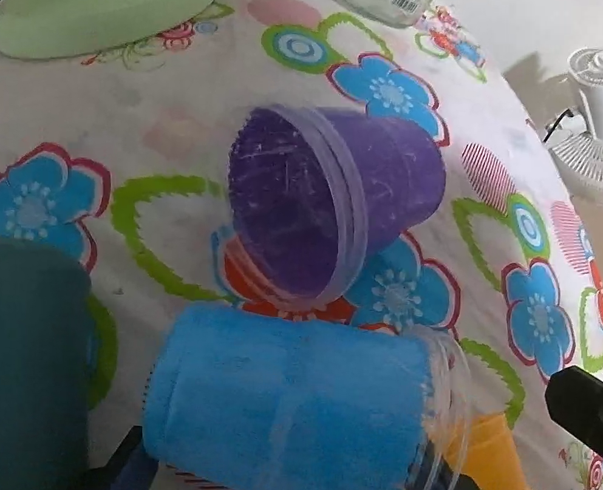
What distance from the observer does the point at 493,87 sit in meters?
0.300

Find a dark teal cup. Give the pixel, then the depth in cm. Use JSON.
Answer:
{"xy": [0, 383], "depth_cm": 7.0}

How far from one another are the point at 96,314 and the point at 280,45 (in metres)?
0.199

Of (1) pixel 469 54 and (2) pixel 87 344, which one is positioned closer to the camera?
(2) pixel 87 344

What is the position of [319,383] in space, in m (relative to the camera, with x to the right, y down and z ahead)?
(0.004, 0.032, 0.083)

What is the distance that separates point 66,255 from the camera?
101 mm

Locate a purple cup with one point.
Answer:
[334,201]

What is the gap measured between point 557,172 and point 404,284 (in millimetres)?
234

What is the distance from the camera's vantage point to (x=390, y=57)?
258 millimetres

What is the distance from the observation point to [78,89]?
172 millimetres

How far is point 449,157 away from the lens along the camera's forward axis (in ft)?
0.744

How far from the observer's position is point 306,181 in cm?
15.2

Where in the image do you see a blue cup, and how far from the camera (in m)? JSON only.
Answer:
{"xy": [291, 425], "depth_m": 0.079}

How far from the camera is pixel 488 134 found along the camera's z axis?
258 mm

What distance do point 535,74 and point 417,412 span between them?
2.584ft

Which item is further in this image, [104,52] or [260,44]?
[260,44]

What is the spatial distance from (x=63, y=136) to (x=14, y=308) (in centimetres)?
11.5

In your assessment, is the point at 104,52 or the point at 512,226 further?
the point at 512,226

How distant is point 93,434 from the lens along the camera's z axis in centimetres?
11.1

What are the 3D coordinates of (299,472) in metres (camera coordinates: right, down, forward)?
(0.000, 0.054, 0.077)
